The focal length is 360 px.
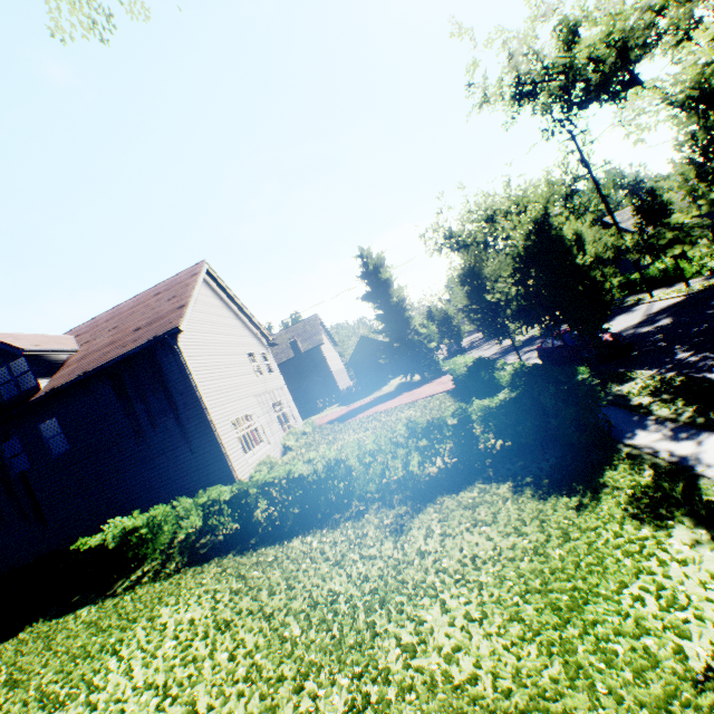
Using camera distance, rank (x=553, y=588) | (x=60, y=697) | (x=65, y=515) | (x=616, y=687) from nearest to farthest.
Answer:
1. (x=616, y=687)
2. (x=553, y=588)
3. (x=60, y=697)
4. (x=65, y=515)

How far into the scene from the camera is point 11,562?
15227mm

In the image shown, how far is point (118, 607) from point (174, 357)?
8.47 m

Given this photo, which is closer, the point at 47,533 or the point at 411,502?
the point at 411,502

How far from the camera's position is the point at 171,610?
7.34m

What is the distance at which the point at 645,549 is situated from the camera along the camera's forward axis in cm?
481

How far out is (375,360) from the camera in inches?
1633

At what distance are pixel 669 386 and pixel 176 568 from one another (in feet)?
45.3

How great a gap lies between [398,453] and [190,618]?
5.55 meters

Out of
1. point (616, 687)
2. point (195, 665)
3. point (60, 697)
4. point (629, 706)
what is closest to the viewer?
point (629, 706)

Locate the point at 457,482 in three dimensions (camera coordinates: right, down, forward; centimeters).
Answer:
(248, 309, 878)

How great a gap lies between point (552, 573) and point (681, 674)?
175 cm

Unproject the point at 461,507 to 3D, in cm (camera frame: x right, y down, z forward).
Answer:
(215, 309, 735)

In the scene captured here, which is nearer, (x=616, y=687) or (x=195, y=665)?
(x=616, y=687)

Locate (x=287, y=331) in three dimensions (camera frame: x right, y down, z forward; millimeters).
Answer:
(-9174, -3302, 46969)

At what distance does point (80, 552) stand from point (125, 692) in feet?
27.3

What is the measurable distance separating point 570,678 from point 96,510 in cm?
1741

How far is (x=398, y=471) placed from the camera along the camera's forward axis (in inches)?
414

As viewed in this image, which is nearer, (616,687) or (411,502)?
(616,687)

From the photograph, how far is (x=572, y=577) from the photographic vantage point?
471 cm

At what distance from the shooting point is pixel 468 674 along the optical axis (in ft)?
12.7

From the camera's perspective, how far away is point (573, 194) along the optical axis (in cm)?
3516

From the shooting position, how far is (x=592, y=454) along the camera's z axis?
7875 millimetres
